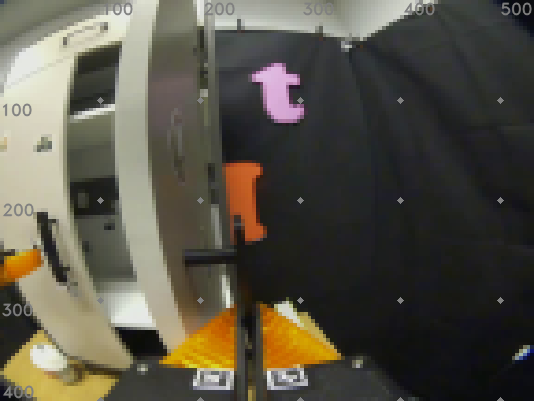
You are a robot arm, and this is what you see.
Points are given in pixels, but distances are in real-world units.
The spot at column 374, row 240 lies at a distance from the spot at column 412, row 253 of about 8.7 centimeters.
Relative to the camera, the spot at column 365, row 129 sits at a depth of 40.5 centimeters.
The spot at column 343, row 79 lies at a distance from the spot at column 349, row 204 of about 28.4 centimeters.
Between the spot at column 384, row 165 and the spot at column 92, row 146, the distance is 47.4 centimeters.
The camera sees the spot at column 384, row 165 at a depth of 38.8 centimeters.
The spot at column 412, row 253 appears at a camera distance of 34.9 centimeters.
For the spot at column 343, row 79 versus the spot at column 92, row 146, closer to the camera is the spot at column 92, row 146.
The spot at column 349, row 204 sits 40.4 centimeters from the camera.
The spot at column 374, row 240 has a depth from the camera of 41.6 centimeters.
